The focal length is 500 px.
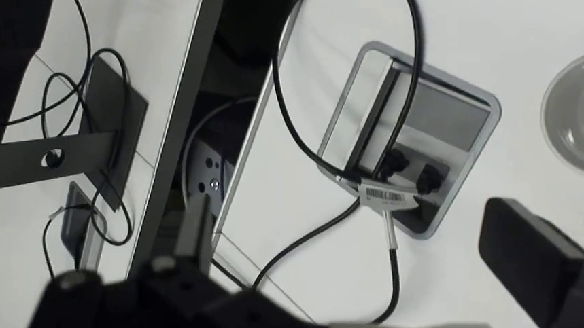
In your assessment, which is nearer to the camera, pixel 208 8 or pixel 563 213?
pixel 563 213

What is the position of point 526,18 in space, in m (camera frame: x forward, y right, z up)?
(0.442, 0.199, 0.125)

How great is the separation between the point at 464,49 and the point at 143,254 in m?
0.671

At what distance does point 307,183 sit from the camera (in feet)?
2.014

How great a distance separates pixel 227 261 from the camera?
727 mm

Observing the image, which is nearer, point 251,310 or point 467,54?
point 251,310

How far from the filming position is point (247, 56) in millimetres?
1607

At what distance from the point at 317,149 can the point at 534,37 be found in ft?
0.833

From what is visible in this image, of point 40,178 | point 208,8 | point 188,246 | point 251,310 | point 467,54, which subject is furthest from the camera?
point 40,178

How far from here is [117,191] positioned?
90.1 centimetres

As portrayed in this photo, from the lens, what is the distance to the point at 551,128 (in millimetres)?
371

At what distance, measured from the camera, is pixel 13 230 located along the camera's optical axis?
1263mm

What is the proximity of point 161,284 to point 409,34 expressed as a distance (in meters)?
0.454

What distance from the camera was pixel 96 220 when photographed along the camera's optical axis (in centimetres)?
96.4

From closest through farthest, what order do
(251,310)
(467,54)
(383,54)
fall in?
(251,310) → (467,54) → (383,54)

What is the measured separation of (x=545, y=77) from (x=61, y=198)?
3.159ft

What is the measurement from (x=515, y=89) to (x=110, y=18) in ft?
2.261

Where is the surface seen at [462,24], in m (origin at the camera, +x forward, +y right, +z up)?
(0.476, 0.157, 0.130)

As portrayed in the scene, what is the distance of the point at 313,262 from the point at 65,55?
0.698 meters

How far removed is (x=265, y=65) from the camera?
1.563 m

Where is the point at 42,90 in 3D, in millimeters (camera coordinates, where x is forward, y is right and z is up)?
(1066, -554, 163)

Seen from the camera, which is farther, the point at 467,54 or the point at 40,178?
the point at 40,178

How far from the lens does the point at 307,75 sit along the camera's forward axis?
0.595 metres
